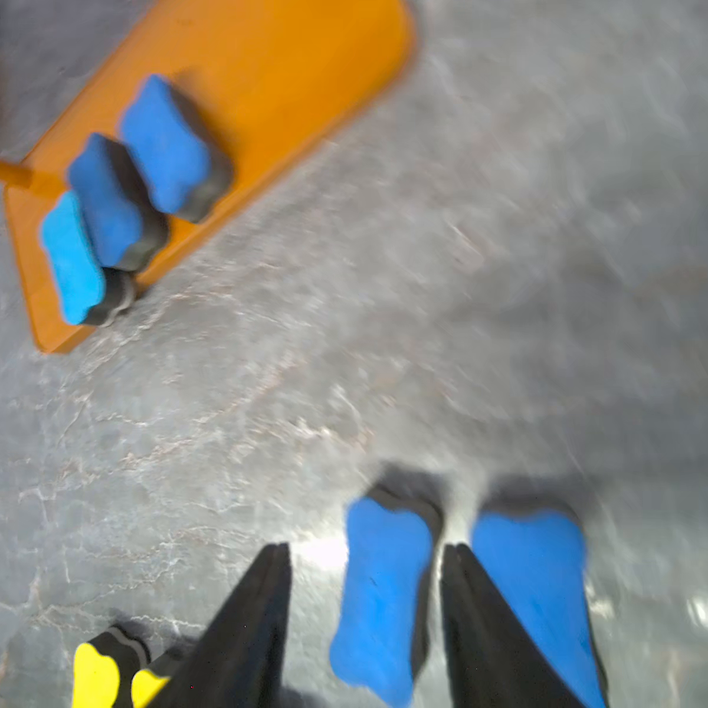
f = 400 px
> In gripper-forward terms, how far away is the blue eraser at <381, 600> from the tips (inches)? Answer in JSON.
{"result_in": 1.4}
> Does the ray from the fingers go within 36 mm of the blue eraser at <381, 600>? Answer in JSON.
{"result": false}
